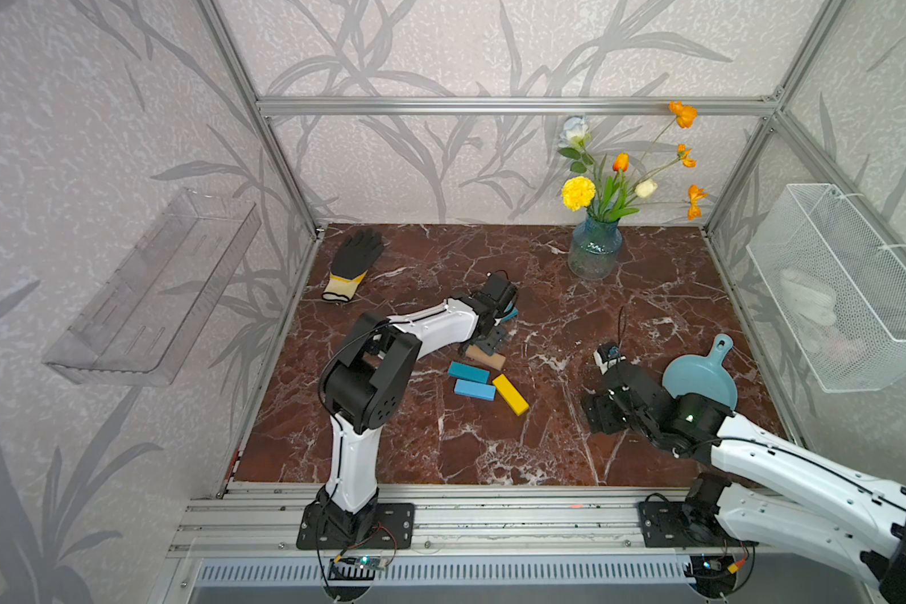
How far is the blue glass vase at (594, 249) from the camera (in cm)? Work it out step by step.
Actual span: about 11.2 cm
Edge pixels: (571, 244), (616, 254)
Apparent span = sqrt((616 - 571)^2 + (254 - 244)^2) = 46 px
Focal length: about 420 px
Depth = focal length * actual span / apparent span = 420 * 11.2 / 46 = 102.3 cm
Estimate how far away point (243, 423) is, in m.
0.923
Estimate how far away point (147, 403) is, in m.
0.693
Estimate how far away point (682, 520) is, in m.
0.739
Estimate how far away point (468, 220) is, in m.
1.259
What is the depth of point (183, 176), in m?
0.770
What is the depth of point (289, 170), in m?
1.091
